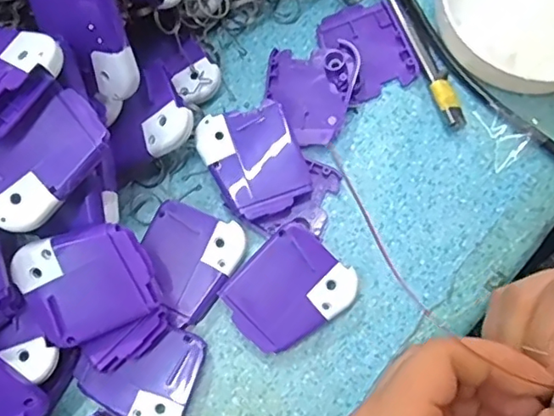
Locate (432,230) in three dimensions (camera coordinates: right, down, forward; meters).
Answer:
(0.087, 0.013, 0.311)

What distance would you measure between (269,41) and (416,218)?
14.0 cm

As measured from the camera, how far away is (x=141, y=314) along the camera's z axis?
10.12 inches

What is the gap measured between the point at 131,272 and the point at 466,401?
6.08 inches

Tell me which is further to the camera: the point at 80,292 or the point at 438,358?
the point at 80,292

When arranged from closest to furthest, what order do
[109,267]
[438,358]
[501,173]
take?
[438,358] < [109,267] < [501,173]

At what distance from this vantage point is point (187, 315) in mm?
287

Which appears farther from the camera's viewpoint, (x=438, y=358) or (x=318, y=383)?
(x=318, y=383)

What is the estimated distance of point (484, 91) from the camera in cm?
32.2

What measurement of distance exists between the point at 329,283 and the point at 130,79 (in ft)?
0.468

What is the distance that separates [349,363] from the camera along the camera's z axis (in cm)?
29.2

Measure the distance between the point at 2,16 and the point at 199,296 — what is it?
173mm

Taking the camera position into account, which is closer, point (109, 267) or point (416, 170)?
point (109, 267)

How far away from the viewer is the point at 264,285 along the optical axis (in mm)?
286

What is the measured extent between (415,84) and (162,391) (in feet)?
0.729

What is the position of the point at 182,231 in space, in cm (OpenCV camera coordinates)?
(-5.2, 1.3, 30.0)

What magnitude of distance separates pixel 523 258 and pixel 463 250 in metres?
0.033

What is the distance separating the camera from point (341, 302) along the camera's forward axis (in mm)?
286

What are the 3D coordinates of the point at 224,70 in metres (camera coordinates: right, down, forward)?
(-0.032, -0.084, 0.335)

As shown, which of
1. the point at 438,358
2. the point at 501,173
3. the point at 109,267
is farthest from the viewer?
the point at 501,173

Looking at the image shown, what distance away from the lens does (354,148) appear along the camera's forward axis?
1.058 ft

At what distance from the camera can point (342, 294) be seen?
286 millimetres

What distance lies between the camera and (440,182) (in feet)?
1.042
